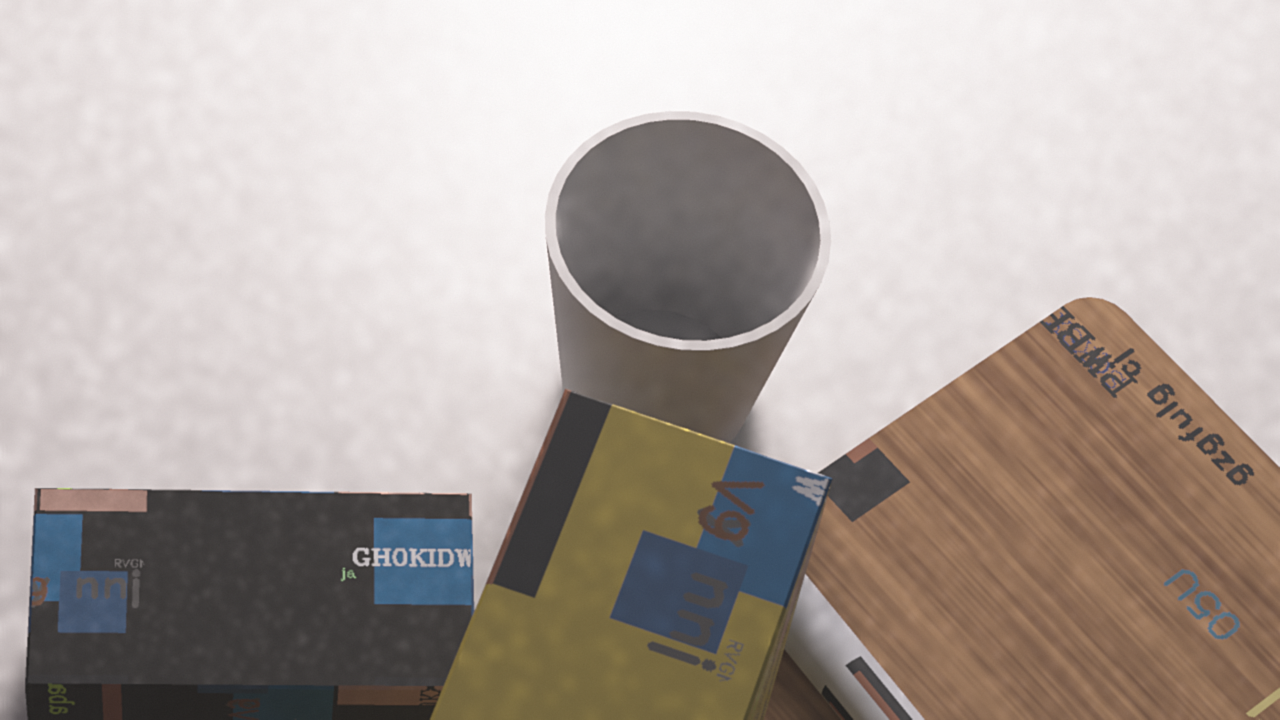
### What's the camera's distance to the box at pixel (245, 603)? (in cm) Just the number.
97.2

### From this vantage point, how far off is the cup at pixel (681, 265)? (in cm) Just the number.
110.8

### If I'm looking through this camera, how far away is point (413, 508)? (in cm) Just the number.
99.3

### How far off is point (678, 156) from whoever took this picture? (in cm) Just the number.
107.3

